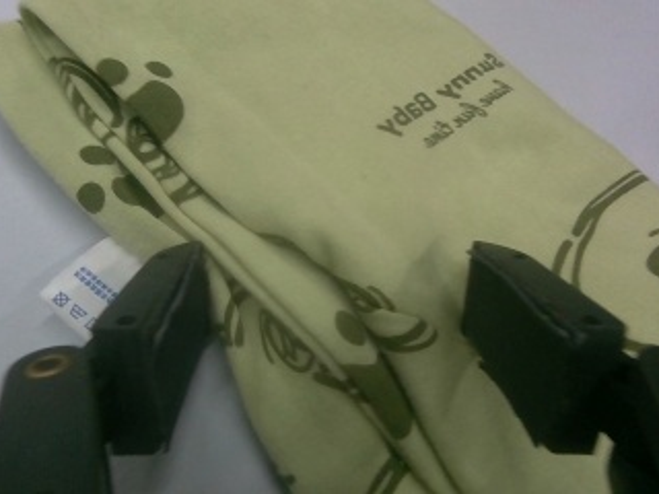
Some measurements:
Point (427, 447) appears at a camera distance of 3.5 inches.
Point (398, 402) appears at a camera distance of 3.6 inches.
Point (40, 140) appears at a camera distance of 3.9 inches.
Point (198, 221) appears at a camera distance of 3.9 inches.
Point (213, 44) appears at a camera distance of 4.5 inches.
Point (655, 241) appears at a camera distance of 4.6 inches.
